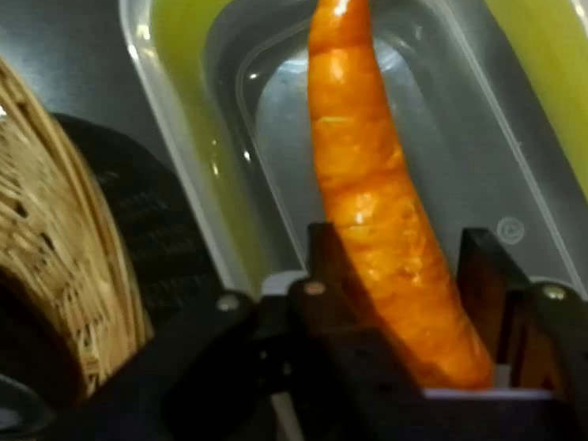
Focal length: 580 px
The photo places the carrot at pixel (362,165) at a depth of 16.6 cm.
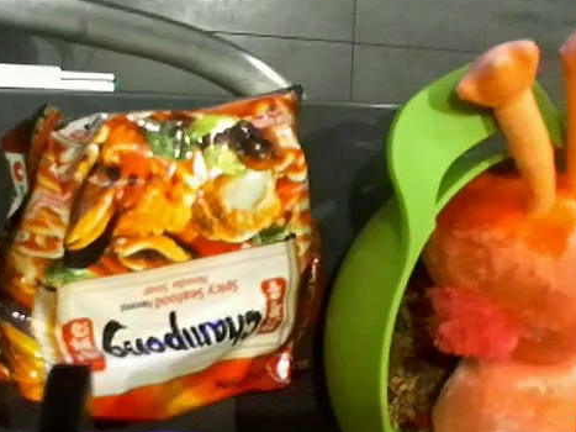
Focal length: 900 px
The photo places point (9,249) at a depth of 33.3 cm.
